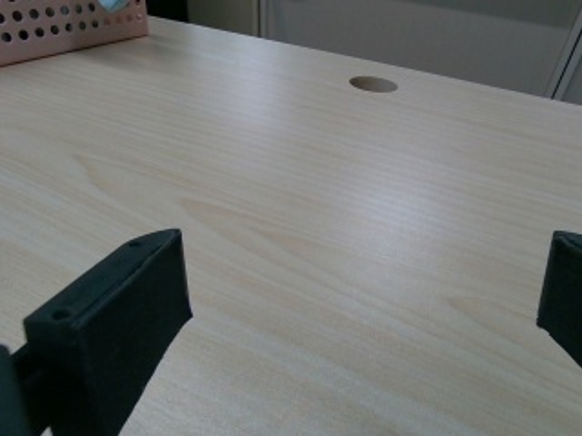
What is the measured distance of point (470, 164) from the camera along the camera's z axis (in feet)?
0.886

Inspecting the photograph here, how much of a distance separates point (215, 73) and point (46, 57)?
0.166m

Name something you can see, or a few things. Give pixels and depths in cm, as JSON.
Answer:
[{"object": "table", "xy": [324, 209], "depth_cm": 22.0}]

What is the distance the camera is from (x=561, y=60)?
1.271 meters

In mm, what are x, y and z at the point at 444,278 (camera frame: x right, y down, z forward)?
(72, 29, 179)

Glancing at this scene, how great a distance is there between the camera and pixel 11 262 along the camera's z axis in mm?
181

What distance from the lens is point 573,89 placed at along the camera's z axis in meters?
1.299

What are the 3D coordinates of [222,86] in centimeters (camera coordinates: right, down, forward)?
(-6.1, -12.1, 36.8)

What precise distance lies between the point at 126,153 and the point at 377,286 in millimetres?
180

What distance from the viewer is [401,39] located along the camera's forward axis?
1.490 meters

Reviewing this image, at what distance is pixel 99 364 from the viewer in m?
0.065

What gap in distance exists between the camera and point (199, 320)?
158 mm

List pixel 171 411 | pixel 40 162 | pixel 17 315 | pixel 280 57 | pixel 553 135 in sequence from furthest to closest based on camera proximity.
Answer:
pixel 280 57
pixel 553 135
pixel 40 162
pixel 17 315
pixel 171 411

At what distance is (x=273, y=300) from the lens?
16.8 centimetres

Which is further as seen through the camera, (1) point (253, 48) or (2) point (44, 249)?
(1) point (253, 48)

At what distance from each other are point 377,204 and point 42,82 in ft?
1.005

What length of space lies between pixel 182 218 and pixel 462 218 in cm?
15.4

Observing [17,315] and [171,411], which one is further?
[17,315]
